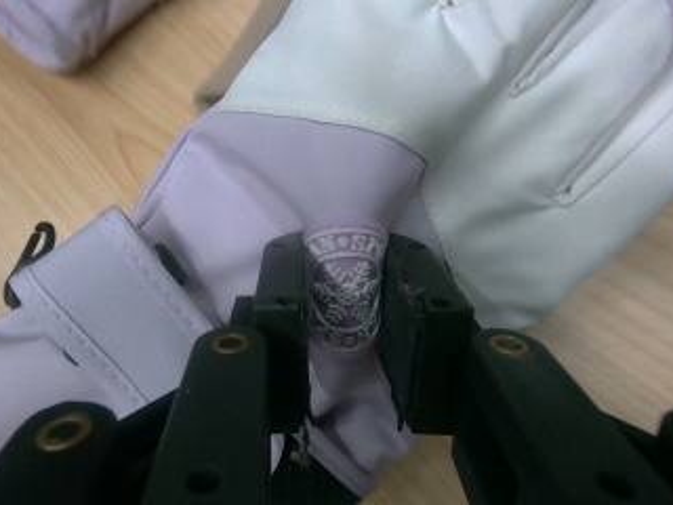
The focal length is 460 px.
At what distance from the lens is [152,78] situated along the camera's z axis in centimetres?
18.4

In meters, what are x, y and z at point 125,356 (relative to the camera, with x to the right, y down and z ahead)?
(-0.045, 0.022, 0.093)

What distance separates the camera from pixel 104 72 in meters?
0.185

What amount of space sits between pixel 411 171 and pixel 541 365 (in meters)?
0.046

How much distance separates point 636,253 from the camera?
0.156m

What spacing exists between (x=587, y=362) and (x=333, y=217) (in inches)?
3.97

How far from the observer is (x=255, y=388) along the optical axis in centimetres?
5.9

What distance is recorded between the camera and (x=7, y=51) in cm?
19.1

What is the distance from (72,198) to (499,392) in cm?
16.9

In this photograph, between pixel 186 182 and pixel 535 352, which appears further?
pixel 186 182

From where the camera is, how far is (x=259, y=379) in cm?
6.1

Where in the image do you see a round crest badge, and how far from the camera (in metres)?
[343,289], 0.096 metres

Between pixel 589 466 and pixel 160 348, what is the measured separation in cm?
7.8

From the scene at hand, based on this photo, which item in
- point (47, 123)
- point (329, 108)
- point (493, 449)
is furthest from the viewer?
point (47, 123)

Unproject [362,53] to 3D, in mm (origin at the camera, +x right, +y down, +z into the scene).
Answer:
(5, -39, 91)

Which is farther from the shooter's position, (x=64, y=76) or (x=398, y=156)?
(x=64, y=76)

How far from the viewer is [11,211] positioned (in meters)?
0.169

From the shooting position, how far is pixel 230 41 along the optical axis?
0.187m
